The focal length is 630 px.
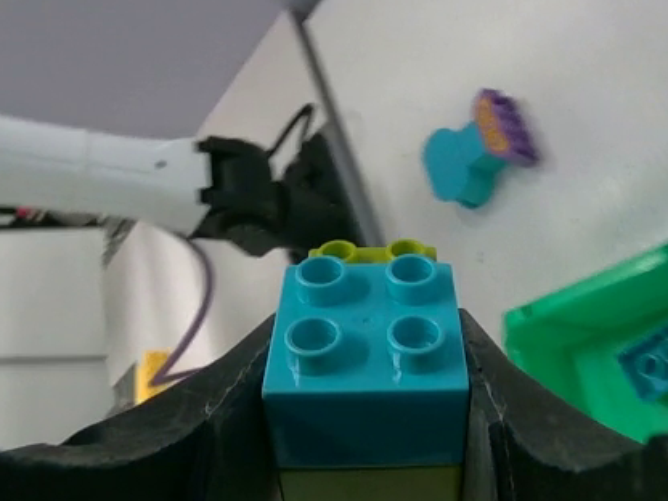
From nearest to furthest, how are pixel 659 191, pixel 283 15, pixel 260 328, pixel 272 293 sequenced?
pixel 260 328 → pixel 659 191 → pixel 272 293 → pixel 283 15

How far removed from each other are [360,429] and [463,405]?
0.02 m

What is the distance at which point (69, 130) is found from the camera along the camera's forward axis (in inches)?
19.45

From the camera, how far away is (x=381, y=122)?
599 mm

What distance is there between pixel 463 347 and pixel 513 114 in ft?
1.26

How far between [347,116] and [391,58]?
7.6 cm

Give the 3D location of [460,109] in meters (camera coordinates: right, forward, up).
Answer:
(0.106, 0.519, 0.118)

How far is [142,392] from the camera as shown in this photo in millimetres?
838

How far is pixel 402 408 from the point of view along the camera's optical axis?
97mm

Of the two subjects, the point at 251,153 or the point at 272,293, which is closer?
the point at 251,153

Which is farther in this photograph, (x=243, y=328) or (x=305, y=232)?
(x=243, y=328)

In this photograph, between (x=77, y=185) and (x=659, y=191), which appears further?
(x=77, y=185)

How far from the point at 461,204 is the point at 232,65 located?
1.481 feet

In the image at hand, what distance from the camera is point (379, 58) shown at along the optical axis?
0.62 m

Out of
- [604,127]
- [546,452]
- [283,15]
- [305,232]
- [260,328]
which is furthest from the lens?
[283,15]

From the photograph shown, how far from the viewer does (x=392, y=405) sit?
0.10 m

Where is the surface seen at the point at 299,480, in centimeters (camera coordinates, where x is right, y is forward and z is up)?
(-0.6, 10.9, -3.9)

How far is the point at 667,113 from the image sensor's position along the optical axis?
37.5 cm

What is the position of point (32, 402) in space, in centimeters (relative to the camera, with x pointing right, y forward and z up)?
(-107.4, 237.2, -54.4)

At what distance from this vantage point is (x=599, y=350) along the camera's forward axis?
389 mm

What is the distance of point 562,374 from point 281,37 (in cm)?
53.7

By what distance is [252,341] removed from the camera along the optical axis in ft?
0.39

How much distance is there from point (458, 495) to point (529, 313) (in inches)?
9.97
